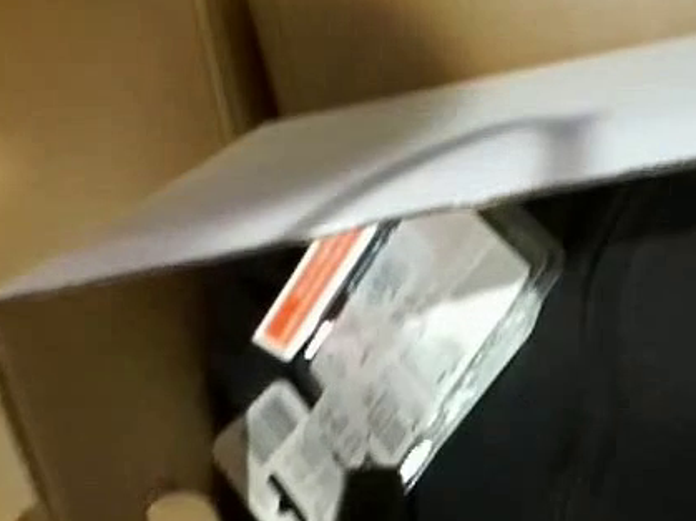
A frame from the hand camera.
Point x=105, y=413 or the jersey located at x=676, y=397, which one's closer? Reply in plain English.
Comparing the jersey located at x=676, y=397 and point x=105, y=413, the smaller distance from the camera belongs to the jersey located at x=676, y=397.
